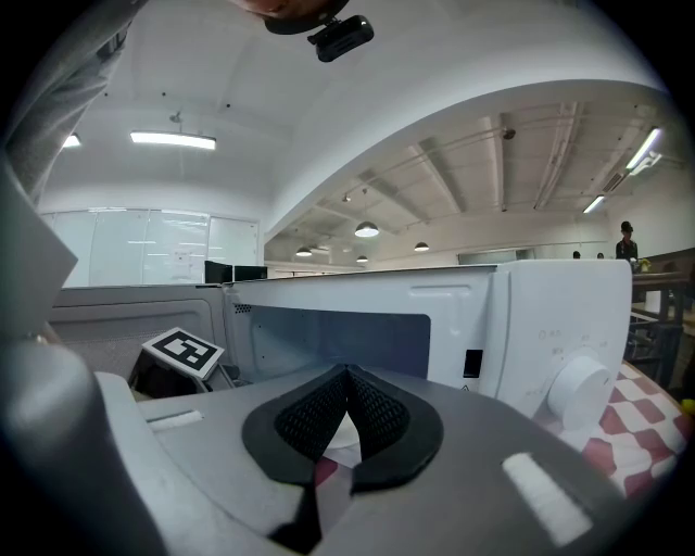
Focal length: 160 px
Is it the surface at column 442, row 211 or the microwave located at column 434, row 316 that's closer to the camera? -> microwave located at column 434, row 316
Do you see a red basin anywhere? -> No
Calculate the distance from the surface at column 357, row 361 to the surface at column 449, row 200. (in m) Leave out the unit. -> 4.98
